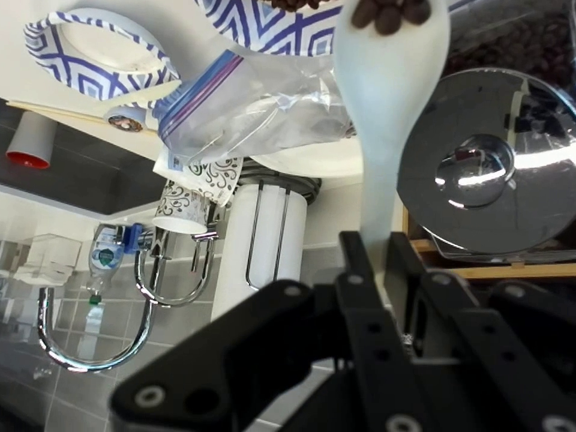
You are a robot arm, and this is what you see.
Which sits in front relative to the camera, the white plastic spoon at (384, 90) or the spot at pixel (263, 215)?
The white plastic spoon at (384, 90)
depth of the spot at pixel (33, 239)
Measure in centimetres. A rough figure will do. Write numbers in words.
One hundred sixty-eight centimetres
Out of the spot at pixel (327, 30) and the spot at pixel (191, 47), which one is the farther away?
The spot at pixel (191, 47)
